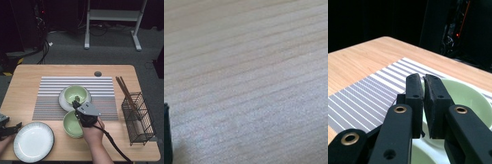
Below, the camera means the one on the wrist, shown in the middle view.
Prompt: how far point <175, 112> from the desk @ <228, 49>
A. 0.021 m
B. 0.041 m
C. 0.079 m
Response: B

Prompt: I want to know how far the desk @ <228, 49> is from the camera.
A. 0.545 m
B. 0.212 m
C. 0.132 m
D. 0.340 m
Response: C

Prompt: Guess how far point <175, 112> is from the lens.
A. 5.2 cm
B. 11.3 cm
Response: B

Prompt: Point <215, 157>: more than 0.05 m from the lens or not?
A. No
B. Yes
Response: B

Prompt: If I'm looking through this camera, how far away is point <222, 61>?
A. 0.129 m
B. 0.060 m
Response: A

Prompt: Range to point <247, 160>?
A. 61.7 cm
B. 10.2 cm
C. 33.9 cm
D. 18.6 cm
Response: B

